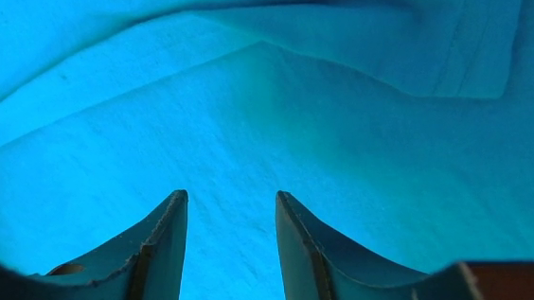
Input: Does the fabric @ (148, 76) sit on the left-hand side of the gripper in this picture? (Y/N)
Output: Y.
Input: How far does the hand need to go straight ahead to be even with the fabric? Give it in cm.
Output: Approx. 6.2 centimeters.
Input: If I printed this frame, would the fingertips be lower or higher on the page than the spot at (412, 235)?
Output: Higher.
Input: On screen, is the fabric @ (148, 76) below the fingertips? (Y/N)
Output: N.
